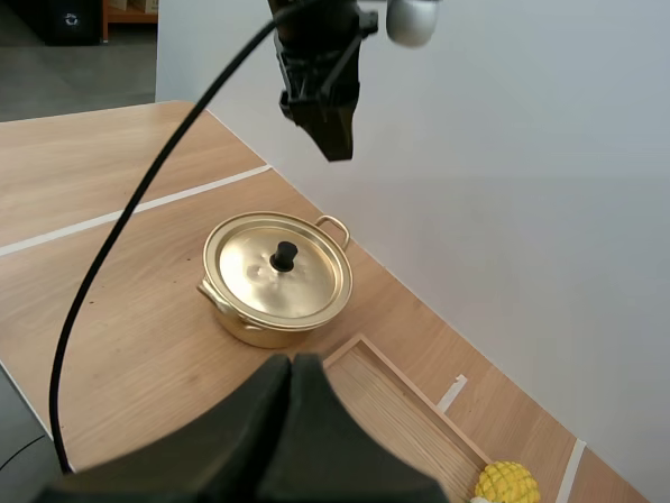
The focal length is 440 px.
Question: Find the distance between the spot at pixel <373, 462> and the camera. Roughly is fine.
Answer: 0.06 m.

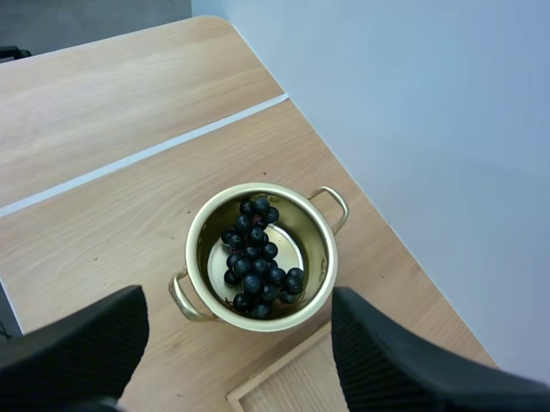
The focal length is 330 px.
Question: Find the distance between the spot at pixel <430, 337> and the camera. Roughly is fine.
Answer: 0.43 m.

